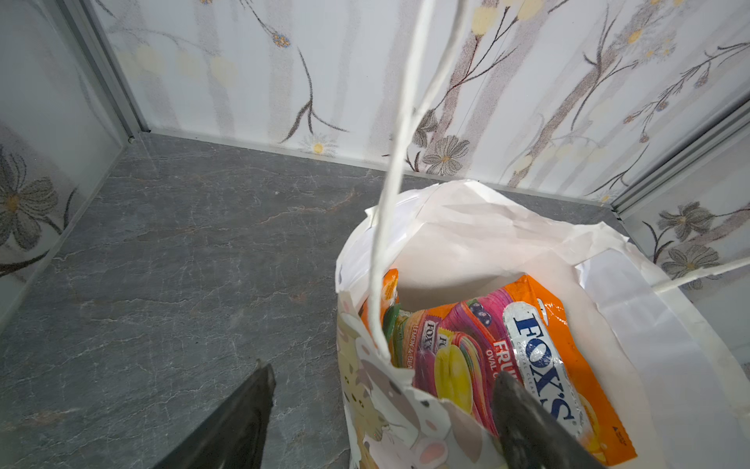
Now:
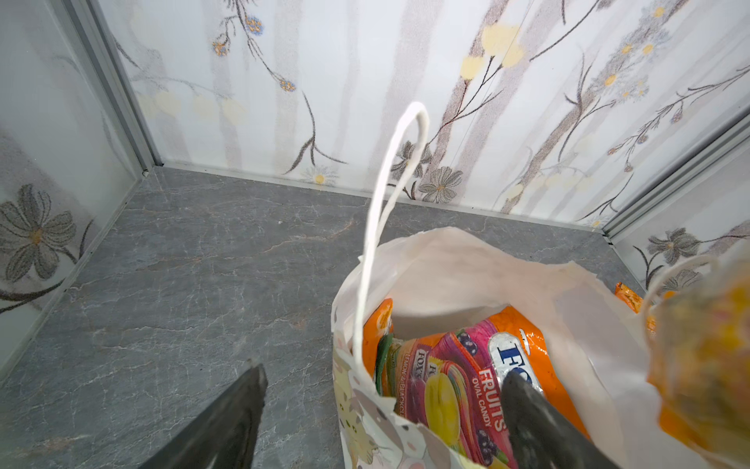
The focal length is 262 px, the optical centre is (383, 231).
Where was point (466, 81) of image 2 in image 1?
[478, 37]
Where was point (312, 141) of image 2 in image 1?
[309, 105]
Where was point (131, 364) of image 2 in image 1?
[123, 336]
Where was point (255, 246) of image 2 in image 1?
[251, 217]
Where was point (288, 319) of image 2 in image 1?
[288, 292]
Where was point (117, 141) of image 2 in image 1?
[97, 102]
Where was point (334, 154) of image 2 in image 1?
[334, 120]
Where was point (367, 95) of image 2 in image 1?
[369, 52]
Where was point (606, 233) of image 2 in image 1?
[615, 209]
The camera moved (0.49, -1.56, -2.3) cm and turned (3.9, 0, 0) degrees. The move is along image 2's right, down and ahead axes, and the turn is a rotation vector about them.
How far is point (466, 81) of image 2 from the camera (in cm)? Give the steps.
In image 1: (478, 37)
Lens distortion: small, but non-square pixels can throw off triangulation
Estimated depth ≈ 47.6 cm
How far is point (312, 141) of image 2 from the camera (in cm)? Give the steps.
In image 1: (309, 105)
Lens distortion: small, but non-square pixels can throw off triangulation
Estimated depth ≈ 52.0 cm
